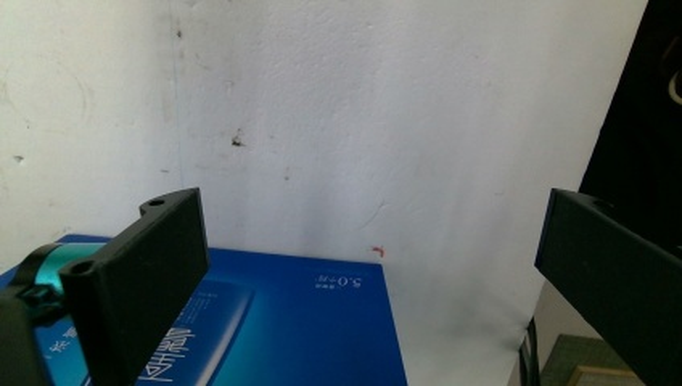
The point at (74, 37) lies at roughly 0.219 m from the camera.
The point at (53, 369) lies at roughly 0.160 m from the camera.
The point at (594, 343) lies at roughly 1.144 m from the camera.
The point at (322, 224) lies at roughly 0.270 m from the camera.
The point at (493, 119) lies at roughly 0.245 m from the camera.
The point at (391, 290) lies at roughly 0.293 m from the camera.
